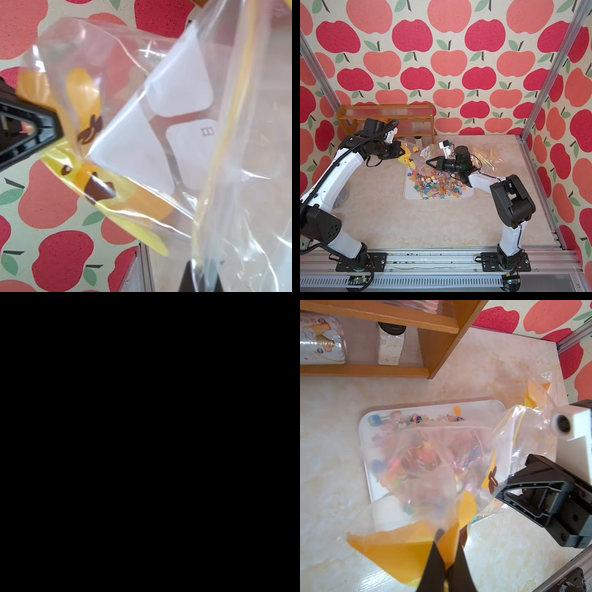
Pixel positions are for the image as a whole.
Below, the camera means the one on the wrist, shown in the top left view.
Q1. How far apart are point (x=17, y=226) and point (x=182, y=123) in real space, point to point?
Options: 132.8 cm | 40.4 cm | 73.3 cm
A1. 73.3 cm

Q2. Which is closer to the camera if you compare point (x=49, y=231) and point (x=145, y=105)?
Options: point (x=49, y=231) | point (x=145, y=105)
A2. point (x=145, y=105)

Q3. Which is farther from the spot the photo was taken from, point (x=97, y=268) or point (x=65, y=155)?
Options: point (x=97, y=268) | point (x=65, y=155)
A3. point (x=97, y=268)

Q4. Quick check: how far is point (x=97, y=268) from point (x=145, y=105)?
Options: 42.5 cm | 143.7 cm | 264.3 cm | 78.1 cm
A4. 78.1 cm

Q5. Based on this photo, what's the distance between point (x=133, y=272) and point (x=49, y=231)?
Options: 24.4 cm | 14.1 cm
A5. 24.4 cm

